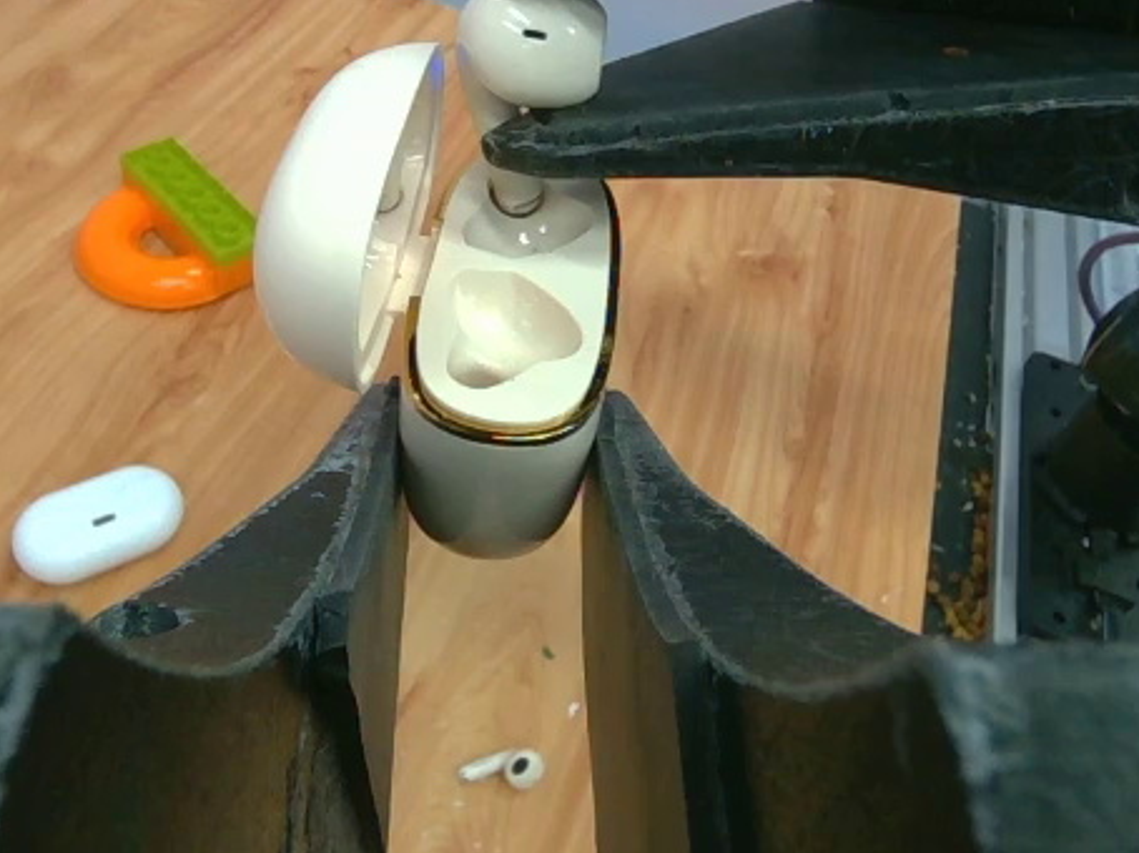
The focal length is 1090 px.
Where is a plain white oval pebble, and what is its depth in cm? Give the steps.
Position in the image: (104, 520)
Edge pixels: (83, 483), (112, 566)
Span in pixels = √((112 − 83)² + (566 − 483)²) = 88 px
True span ≈ 3.6 cm
Depth = focal length × true span ÷ span in pixels = 1090 × 3.6 ÷ 88 = 44.6 cm
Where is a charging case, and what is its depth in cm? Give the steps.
Position in the image: (495, 282)
Edge pixels: (316, 98), (587, 453)
Span in pixels = √((587 − 316)² + (453 − 98)²) = 447 px
True span ≈ 4.8 cm
Depth = focal length × true span ÷ span in pixels = 1090 × 4.8 ÷ 447 = 11.7 cm
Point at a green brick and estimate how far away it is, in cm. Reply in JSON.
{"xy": [161, 169], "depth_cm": 58.0}
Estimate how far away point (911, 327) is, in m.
0.651
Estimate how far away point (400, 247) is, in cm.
11.8
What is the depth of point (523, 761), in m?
0.417
